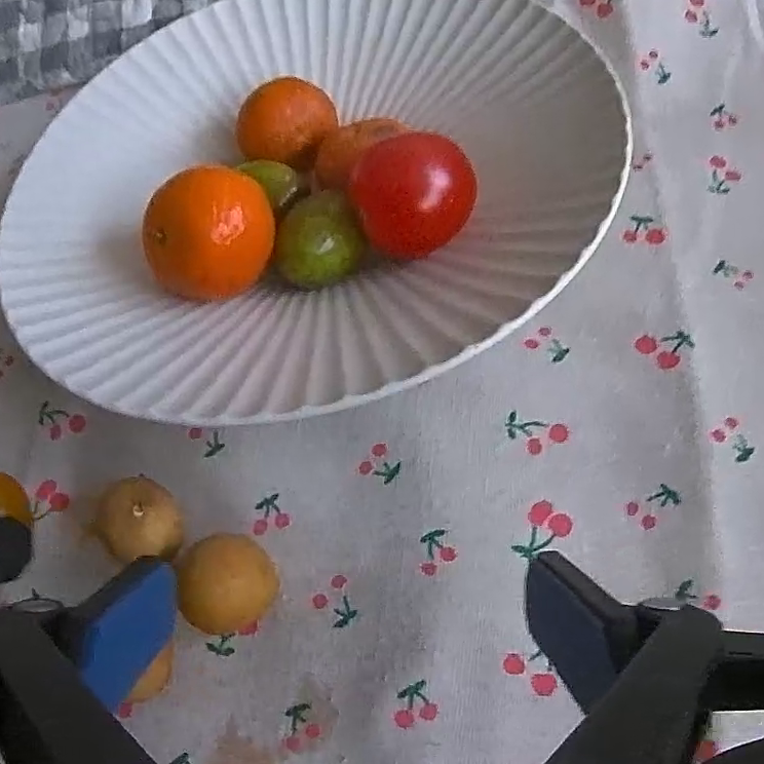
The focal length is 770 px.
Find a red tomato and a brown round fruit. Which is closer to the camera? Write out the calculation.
Red tomato: at (411, 190), depth ≈ 21.3 cm
Brown round fruit: at (228, 579), depth ≈ 18.7 cm
Comparison: 18.7 < 21.3
Closer to the camera: brown round fruit
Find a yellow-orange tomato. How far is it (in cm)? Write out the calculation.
Position in the image: (211, 227)
Edge pixels: (208, 166), (208, 300)
Size in the image = 300 - 166 = 134 px
Physical size ≈ 4.0 cm
Depth = focal length * physical size / size in the image = 770 * 4.0 / 134 = 23.0 cm
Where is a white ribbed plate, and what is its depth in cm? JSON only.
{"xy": [467, 60], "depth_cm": 26.2}
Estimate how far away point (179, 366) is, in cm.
21.1
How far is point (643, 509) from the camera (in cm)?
19.1
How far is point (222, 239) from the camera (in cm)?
21.7
